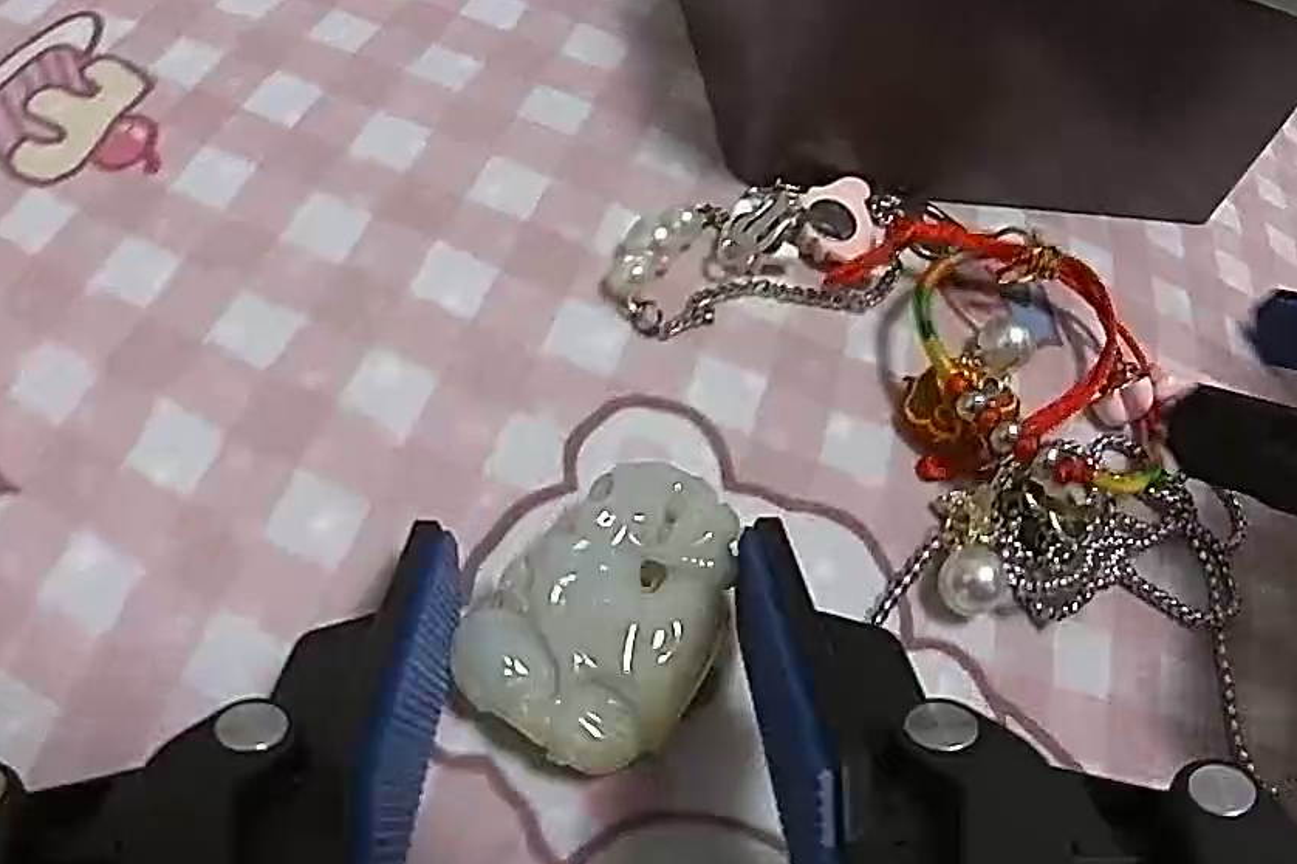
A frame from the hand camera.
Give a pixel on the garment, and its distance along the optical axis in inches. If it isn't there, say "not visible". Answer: not visible
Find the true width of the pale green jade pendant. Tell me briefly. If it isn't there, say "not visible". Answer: roughly 1.2in
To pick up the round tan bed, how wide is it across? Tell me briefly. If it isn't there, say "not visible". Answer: not visible
